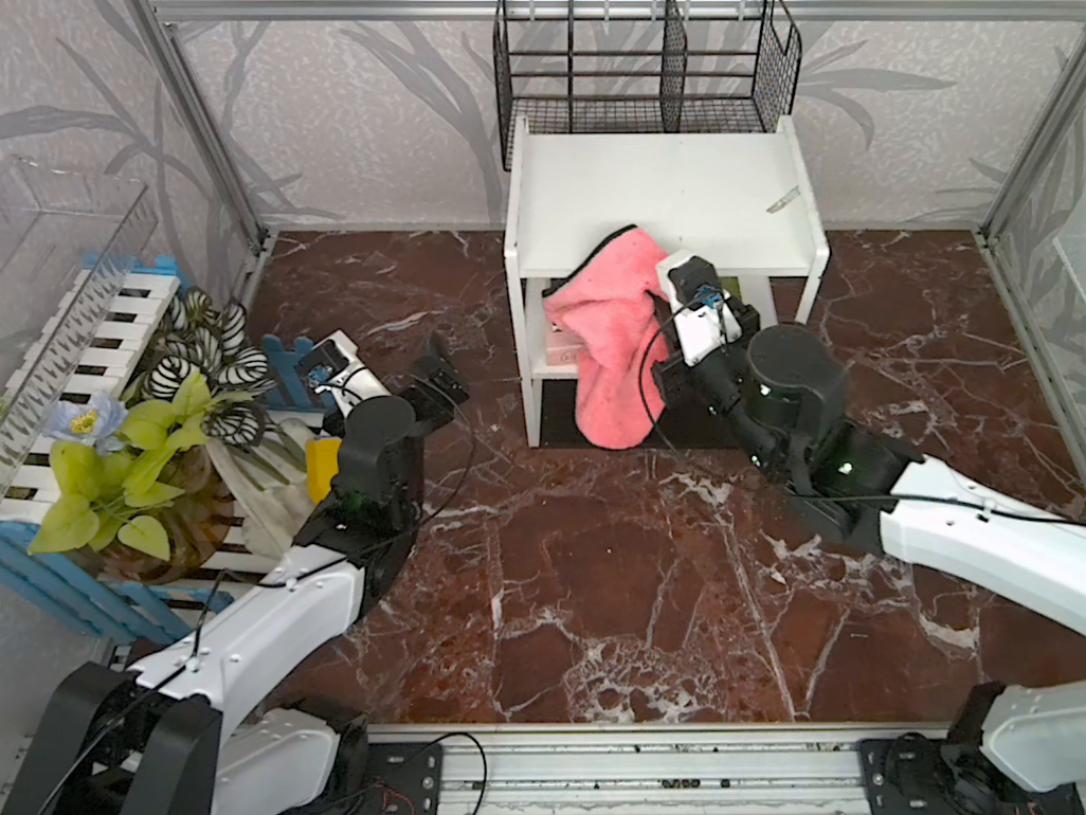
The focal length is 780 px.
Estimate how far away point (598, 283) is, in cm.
70.5
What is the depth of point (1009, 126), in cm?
113.7
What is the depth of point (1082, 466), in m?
1.02
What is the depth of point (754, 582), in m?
0.88
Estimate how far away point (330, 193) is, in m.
1.22
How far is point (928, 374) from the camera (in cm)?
106.7
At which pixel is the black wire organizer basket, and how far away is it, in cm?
(695, 54), 104.1 cm
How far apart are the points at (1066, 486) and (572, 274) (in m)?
0.69
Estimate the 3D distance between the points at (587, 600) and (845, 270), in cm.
63.1
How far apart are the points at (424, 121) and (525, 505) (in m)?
0.56
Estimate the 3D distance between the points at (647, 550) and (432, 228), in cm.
62.8
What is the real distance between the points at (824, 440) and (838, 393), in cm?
4.7
